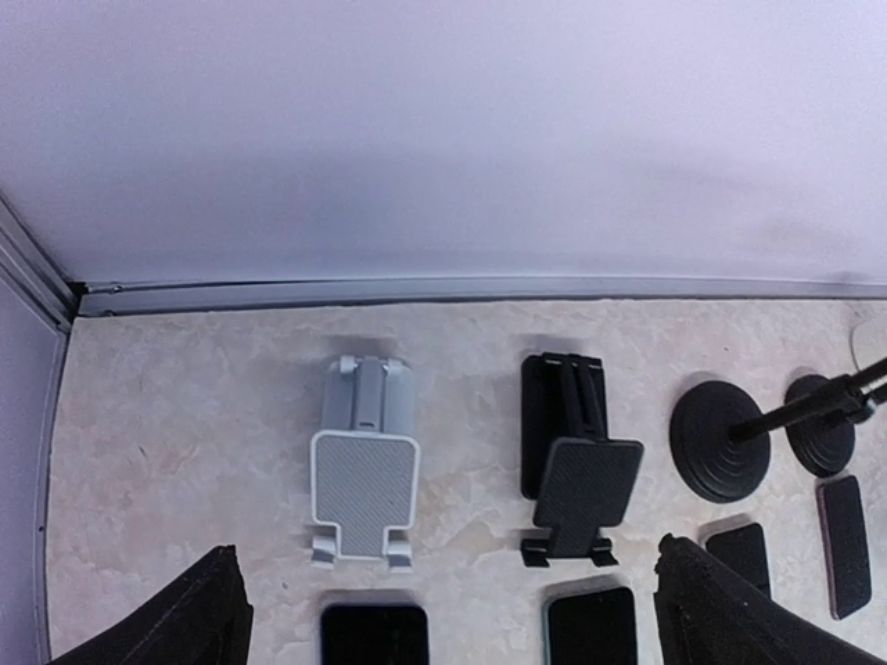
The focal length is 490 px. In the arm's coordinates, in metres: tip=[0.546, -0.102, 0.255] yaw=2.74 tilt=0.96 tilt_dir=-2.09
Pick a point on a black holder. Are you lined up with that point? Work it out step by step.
Black holder: pixel (577, 474)
Going straight down, the gripper lands at: (393, 577)
Offset right in the image ≈ 0.116 m
Offset up in the image ≈ 0.062 m
Image right, in the arm's axes = (cos(yaw), sin(yaw)) = (cos(2.74), sin(2.74)) = (-0.920, 0.391)
Image up, in the arm's axes = (-sin(yaw), cos(yaw)) = (-0.391, -0.920)
Move = offset right * image right + offset up * image up = 0.116 * (-0.920, 0.391) + 0.062 * (-0.391, -0.920) = (-0.131, -0.012) m
Target = tip + move = (0.546, -0.102) + (-0.131, -0.012) = (0.415, -0.114) m
Length of the move = sqrt((-0.131)^2 + (-0.012)^2) = 0.132 m
Lined up (within 0.02 m)? 0.132 >= 0.02, so no
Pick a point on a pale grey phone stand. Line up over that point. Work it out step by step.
Pale grey phone stand: pixel (365, 449)
Going straight down, the gripper lands at: (393, 577)
Offset right in the image ≈ -0.021 m
Offset up in the image ≈ 0.075 m
Image right, in the arm's axes = (cos(yaw), sin(yaw)) = (cos(2.74), sin(2.74)) = (-0.920, 0.391)
Image up, in the arm's axes = (-sin(yaw), cos(yaw)) = (-0.391, -0.920)
Move = offset right * image right + offset up * image up = -0.021 * (-0.920, 0.391) + 0.075 * (-0.391, -0.920) = (-0.010, -0.077) m
Target = tip + move = (0.546, -0.102) + (-0.010, -0.077) = (0.536, -0.179) m
Length of the move = sqrt((-0.010)^2 + (-0.077)^2) = 0.078 m
Lined up already (within 0.02 m)? 0.078 >= 0.02, so no
